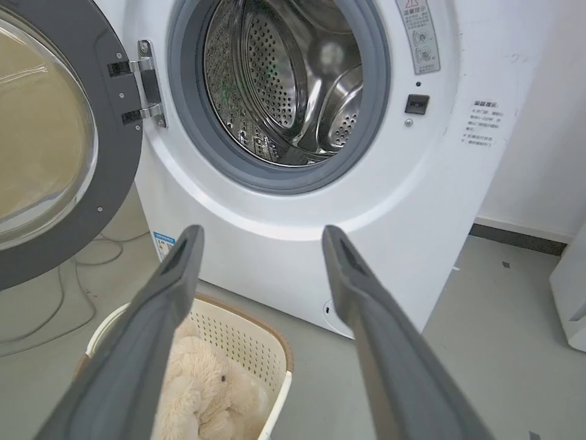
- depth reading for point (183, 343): 15.9 inches
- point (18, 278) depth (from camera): 15.6 inches
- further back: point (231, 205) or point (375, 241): point (231, 205)
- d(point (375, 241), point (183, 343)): 12.3 inches
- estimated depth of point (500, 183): 32.7 inches
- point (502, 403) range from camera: 22.2 inches
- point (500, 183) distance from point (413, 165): 22.6 inches
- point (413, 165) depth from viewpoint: 15.9 inches
